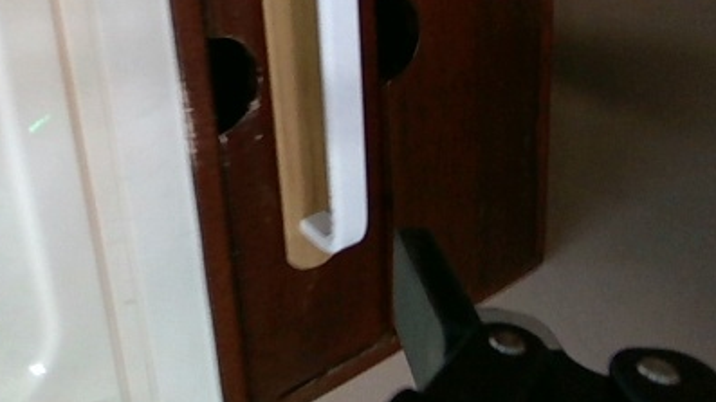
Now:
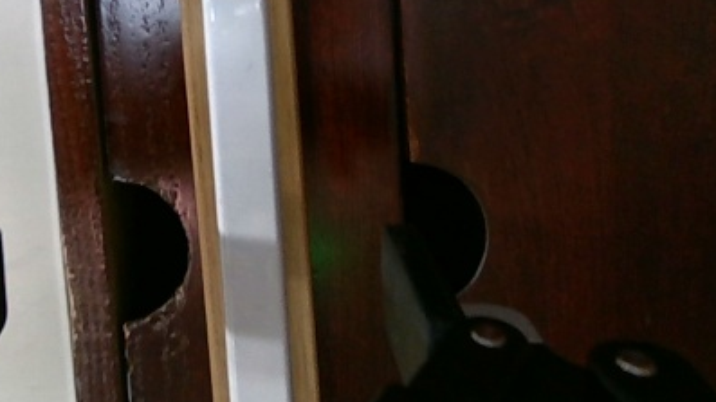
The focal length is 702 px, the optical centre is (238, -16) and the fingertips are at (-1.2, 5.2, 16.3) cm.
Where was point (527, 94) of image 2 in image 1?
out of view
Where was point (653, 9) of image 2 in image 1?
out of view
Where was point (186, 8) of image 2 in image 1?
out of view
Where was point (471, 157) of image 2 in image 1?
out of view
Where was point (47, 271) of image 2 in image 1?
[170, 111]
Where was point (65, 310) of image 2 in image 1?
[183, 135]
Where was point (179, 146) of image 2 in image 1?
[253, 9]
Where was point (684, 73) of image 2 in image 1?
out of view
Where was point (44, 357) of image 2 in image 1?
[170, 172]
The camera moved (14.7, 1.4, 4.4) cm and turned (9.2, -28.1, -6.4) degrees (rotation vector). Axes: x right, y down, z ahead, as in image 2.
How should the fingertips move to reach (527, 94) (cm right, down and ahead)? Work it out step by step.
In image 1: out of view, so can't triangulate
Depth: about 18.6 cm
Right of the camera = (x - centre x) * depth / focal length = (527 - 238) * 18.6 / 702 = 7.7 cm
Down from the camera = (y - centre y) * depth / focal length = (94 - (-16)) * 18.6 / 702 = 2.9 cm
Offset = (right, down, depth) - fingertips = (7.7, 2.9, 18.6) - (-1.2, 5.2, 16.3) = (8.9, -2.3, 2.3) cm
Between the fingers? no
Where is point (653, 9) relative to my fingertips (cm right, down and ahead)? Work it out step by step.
In image 1: out of view, so can't triangulate
Depth: about 18.5 cm
Right of the camera: about 11.1 cm
Down from the camera: about 0.7 cm
Offset = (right, down, depth) - fingertips = (11.1, 0.7, 18.5) - (-1.2, 5.2, 16.3) = (12.3, -4.5, 2.2) cm
Between the fingers? no
